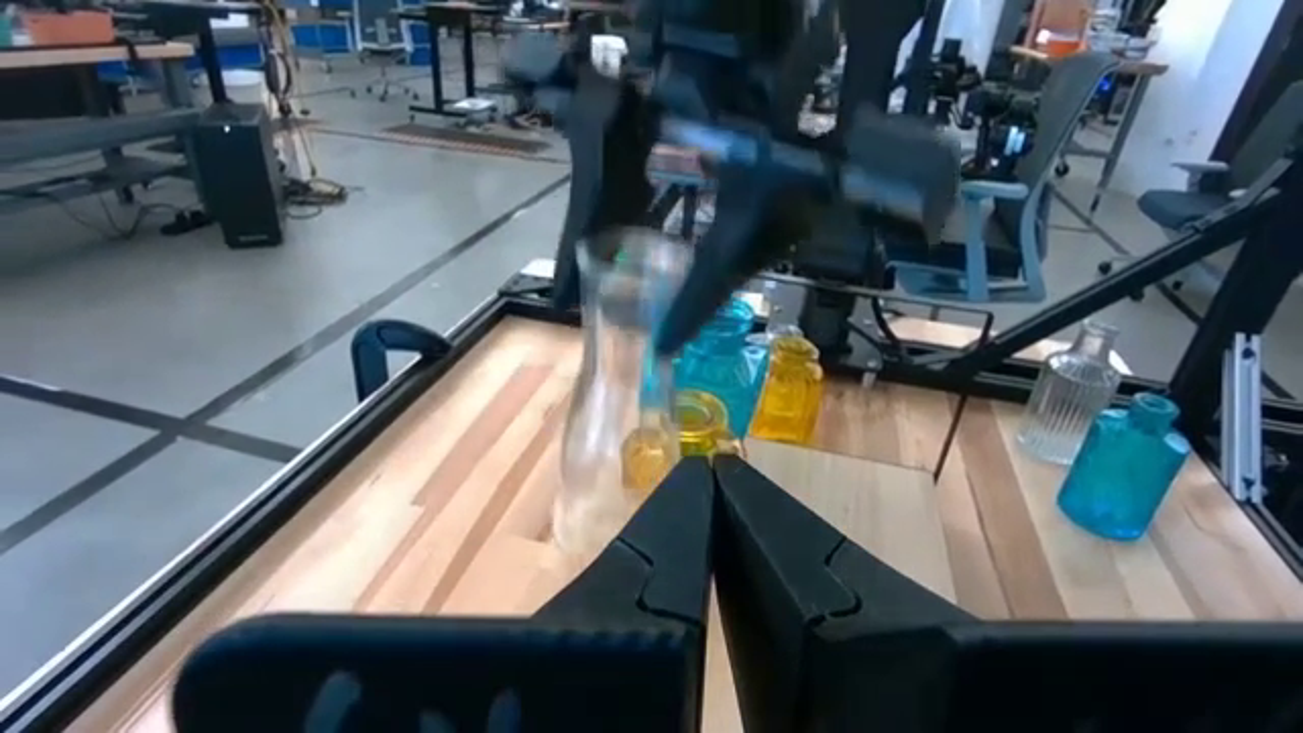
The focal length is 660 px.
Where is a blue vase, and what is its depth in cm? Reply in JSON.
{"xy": [1132, 455], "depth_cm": 49.3}
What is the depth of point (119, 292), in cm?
270.8
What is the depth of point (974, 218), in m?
2.038
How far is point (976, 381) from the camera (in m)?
0.691
